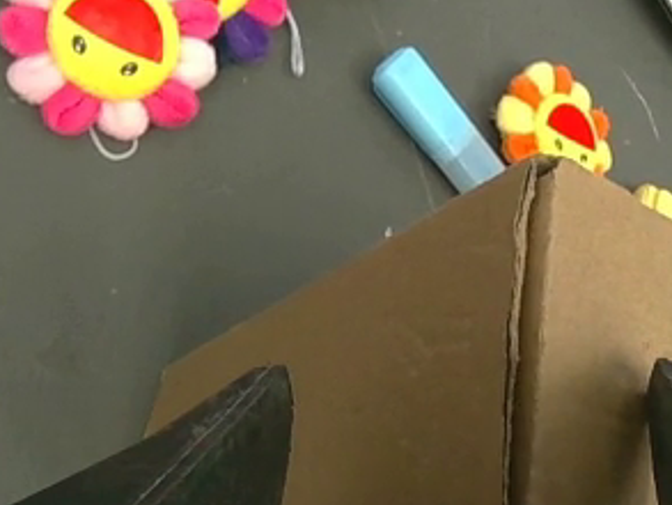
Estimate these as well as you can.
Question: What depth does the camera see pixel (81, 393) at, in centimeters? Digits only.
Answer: 28.1

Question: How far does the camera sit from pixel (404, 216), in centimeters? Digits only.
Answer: 35.3

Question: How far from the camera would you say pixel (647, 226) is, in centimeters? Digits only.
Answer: 15.2

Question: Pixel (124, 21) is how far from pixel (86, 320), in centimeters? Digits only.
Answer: 9.4

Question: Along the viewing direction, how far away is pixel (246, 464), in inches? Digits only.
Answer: 4.9

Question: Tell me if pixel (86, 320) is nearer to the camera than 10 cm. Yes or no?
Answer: No.

